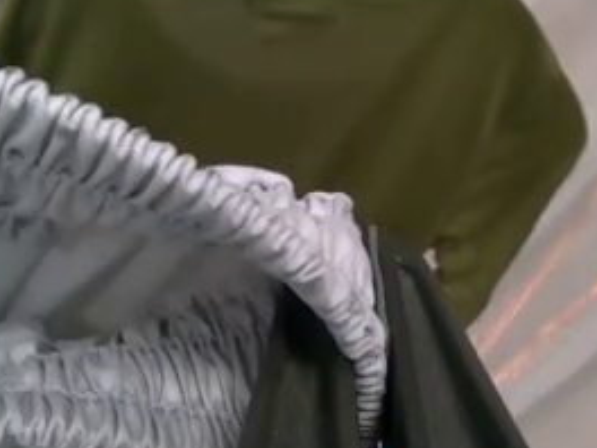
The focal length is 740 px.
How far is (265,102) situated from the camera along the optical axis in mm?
443

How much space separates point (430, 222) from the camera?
55.4 cm

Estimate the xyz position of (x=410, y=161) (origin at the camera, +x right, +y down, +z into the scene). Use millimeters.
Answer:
(76, -42, 506)

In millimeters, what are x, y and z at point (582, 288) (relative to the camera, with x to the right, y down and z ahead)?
(403, 92, 1043)

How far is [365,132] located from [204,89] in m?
0.11

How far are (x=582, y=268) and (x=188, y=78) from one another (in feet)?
2.56

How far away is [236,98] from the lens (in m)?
0.43

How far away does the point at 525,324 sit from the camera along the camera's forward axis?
3.594ft

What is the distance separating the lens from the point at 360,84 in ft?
1.49

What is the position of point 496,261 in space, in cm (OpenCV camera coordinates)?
(15.8, 3.0, 59.1)

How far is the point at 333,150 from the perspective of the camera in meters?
0.48

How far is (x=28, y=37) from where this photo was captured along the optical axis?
1.247ft

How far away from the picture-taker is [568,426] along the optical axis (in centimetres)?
113.0

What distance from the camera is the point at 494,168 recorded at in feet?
1.75

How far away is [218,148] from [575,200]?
691mm
